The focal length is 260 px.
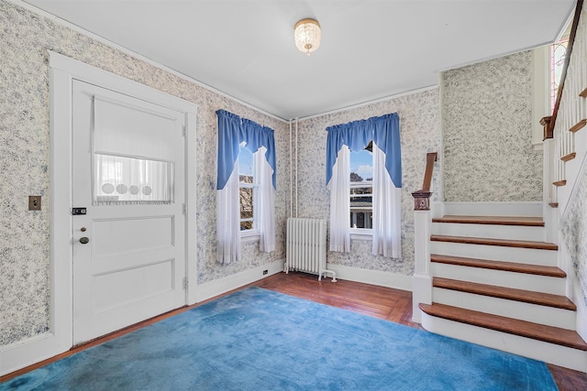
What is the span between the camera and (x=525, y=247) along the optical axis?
92.7 inches

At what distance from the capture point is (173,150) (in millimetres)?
2826

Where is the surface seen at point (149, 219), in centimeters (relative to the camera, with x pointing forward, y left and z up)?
(263, 145, -24)

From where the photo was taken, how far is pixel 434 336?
2.23 m

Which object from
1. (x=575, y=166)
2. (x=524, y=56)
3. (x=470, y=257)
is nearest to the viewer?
(x=575, y=166)

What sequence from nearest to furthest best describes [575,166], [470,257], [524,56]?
[575,166], [470,257], [524,56]

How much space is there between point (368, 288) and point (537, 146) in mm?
2688

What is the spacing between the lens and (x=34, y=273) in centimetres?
192

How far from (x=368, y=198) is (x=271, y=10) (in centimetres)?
272

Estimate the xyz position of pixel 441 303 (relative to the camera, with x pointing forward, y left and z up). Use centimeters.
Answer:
(245, -139, -102)

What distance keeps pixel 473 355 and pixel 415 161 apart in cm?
222

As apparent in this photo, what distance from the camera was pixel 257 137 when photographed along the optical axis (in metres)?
3.82

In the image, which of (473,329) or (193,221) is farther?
(193,221)

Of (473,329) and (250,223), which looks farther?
(250,223)

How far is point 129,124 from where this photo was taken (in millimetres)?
2482

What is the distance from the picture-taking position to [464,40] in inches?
92.0

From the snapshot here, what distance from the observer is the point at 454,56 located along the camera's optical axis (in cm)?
258

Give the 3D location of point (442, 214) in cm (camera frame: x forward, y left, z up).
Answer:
(335, -192, -25)

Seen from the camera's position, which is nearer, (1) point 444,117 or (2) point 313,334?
(2) point 313,334

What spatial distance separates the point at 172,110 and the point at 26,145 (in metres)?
1.26

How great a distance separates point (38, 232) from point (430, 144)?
4007mm

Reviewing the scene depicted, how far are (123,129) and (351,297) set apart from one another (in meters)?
3.07

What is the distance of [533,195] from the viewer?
3.15 metres
